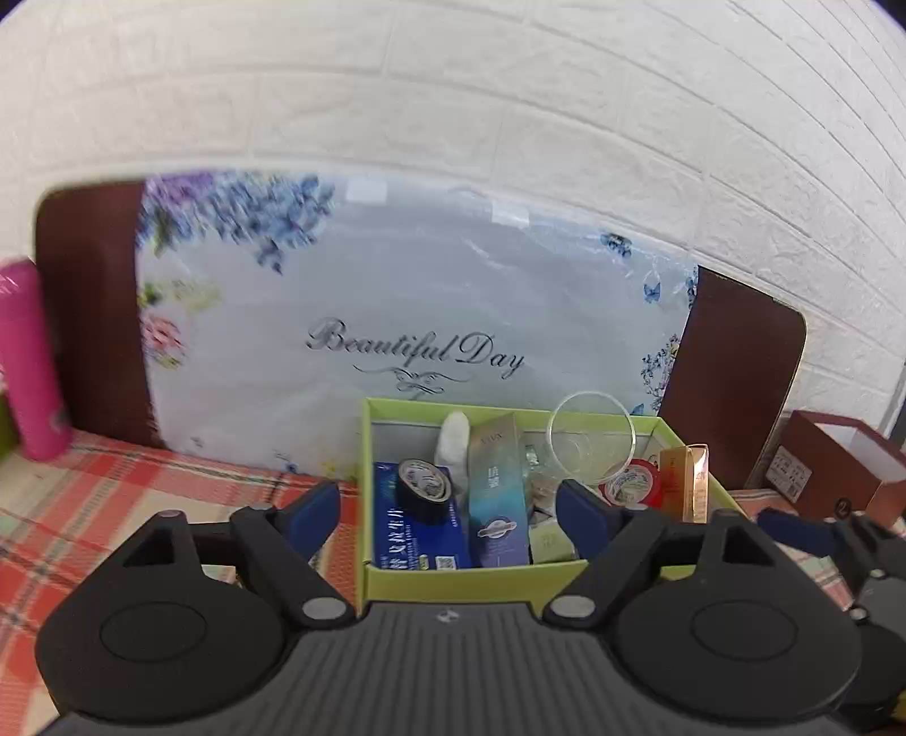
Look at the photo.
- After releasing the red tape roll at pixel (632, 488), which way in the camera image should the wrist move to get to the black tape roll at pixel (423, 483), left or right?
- Left
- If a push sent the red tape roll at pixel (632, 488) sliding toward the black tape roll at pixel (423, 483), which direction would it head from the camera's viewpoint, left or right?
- Left
